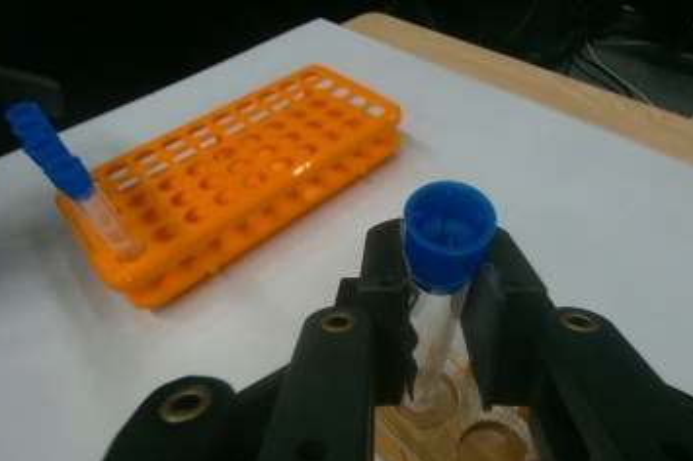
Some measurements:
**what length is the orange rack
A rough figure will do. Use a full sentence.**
The physical length of the orange rack comes to roughly 24 cm.

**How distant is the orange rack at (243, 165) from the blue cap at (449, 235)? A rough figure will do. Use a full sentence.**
The real-world distance between the blue cap and the orange rack is approximately 27 cm.

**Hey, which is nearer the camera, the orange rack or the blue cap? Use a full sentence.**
Weighing the orange rack against the blue cap for camera distance, the nearer is the blue cap.

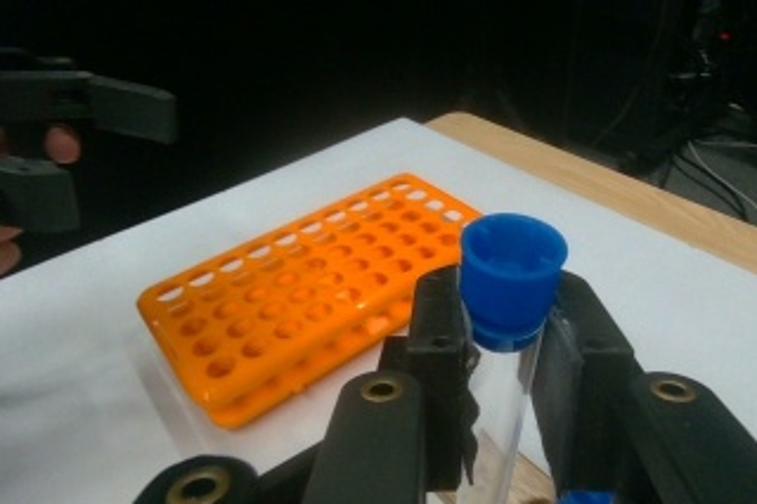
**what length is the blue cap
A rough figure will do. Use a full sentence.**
The physical length of the blue cap comes to roughly 2 cm.

